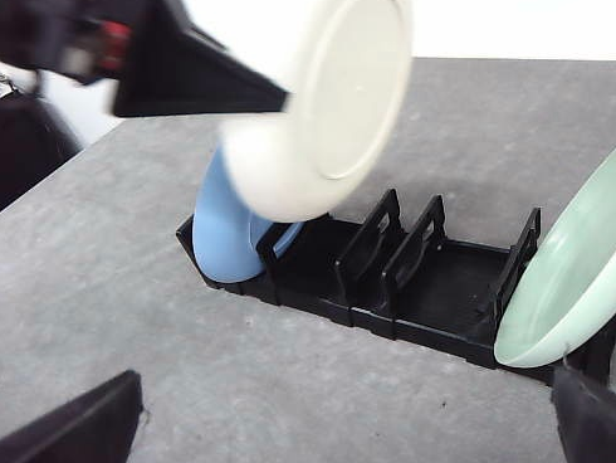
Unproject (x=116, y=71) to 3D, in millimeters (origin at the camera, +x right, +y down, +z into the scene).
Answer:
(-91, -76, 281)

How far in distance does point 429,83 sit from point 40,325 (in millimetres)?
583

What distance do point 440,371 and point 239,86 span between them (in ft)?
0.92

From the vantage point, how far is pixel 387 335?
19.19 inches

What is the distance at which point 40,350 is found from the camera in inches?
24.69

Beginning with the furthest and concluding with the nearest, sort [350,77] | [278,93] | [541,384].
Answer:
1. [541,384]
2. [350,77]
3. [278,93]

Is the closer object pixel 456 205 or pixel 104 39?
pixel 104 39

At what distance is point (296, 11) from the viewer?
0.30m

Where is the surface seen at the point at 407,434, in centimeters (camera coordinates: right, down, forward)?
(7.5, 15.2, 41.8)

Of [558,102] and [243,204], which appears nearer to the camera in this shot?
[243,204]

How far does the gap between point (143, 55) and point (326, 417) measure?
303 millimetres

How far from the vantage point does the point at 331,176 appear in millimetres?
388

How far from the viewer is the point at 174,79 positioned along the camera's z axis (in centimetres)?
28.7

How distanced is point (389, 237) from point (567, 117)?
0.27m

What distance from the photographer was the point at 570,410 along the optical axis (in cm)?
9.9

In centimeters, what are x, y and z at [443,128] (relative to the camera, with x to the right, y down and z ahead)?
(17.0, -12.9, 70.9)

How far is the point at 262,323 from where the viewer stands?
55.2 centimetres

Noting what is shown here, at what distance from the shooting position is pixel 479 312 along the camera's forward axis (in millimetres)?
475

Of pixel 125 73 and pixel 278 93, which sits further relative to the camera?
pixel 278 93

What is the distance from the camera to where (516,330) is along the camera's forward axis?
43.1 cm

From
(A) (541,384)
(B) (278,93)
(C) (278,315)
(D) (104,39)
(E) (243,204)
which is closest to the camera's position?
(D) (104,39)

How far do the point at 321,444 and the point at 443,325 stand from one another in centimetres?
14.2

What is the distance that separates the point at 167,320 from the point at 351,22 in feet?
1.26
